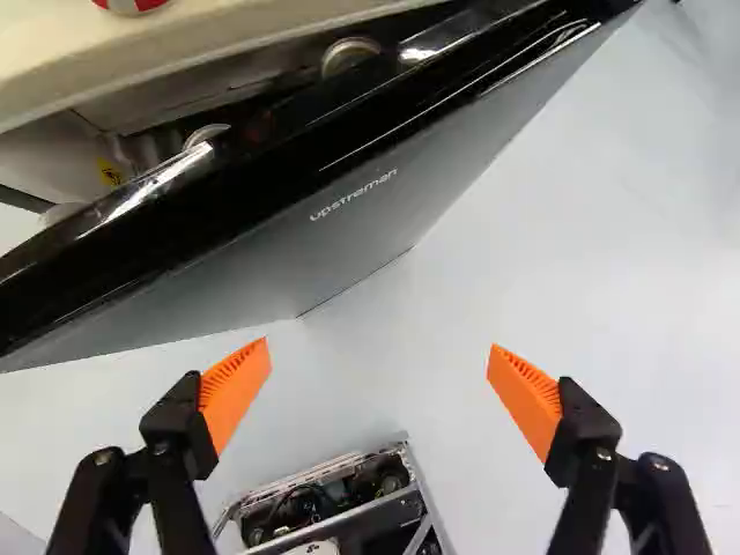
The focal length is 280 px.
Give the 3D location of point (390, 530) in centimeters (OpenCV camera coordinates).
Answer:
(2.0, 50.1, 57.0)

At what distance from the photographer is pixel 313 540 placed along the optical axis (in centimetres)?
56.9

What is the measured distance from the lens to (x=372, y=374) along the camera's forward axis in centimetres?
91.8

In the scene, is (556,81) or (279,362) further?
(279,362)

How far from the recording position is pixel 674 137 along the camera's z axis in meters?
1.092

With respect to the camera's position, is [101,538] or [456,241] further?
[456,241]

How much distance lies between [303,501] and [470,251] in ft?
3.066

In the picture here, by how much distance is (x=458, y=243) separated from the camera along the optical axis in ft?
3.244

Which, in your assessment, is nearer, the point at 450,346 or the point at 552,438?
the point at 552,438

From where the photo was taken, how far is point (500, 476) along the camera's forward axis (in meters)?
0.934

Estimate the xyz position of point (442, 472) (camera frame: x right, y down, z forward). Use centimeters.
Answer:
(20.4, 60.6, 91.5)

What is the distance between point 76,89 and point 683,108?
1859mm

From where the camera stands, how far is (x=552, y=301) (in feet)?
3.300

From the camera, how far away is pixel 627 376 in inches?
39.81

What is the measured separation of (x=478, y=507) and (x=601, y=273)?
3.102 feet

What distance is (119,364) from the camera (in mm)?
839

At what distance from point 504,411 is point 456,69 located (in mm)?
1027

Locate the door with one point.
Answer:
(335, 219)
